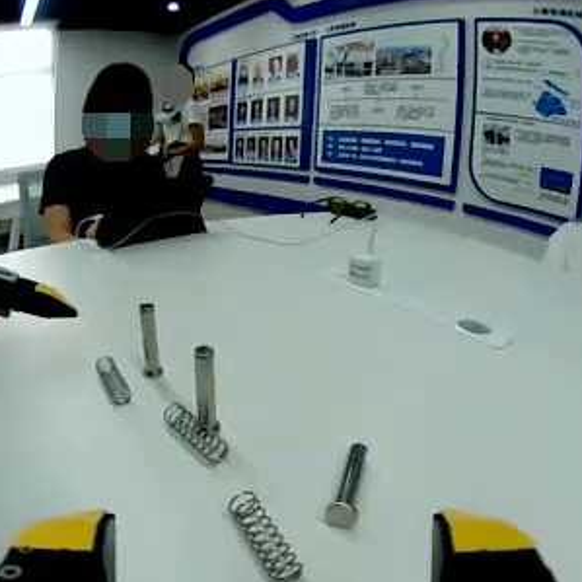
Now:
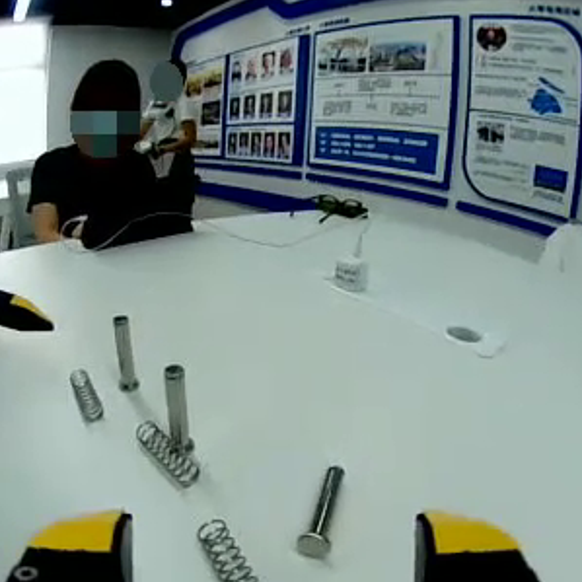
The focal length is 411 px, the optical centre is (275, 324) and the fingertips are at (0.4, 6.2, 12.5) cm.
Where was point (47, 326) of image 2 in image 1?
[72, 313]
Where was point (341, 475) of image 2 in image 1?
[365, 452]
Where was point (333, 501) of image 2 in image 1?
[358, 475]
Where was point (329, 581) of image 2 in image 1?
[356, 550]
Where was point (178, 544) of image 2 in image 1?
[208, 516]
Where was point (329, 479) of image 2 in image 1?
[353, 455]
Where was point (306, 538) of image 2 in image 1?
[334, 507]
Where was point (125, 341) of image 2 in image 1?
[150, 329]
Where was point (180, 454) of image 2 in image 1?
[207, 433]
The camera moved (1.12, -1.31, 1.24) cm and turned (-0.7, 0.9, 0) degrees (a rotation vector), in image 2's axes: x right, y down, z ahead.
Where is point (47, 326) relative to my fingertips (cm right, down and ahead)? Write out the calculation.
In image 1: (72, 313)
Lens distortion: too large to triangulate
Depth ≈ 29.9 cm
Right of the camera ≈ -18.6 cm
Down from the camera ≈ 0.1 cm
Offset = (right, down, depth) - fingertips = (-18.6, 0.1, 29.9) - (0.4, 6.2, 12.5) = (-19.0, -6.1, 17.4) cm
Between the fingers? no
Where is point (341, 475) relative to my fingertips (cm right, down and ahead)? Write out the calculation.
In image 1: (365, 452)
Lens distortion: too large to triangulate
Depth ≈ 22.0 cm
Right of the camera ≈ 3.8 cm
Down from the camera ≈ 8.6 cm
Offset = (right, down, depth) - fingertips = (3.8, 8.6, 22.0) - (0.4, 6.2, 12.5) = (3.4, 2.4, 9.5) cm
Between the fingers? no
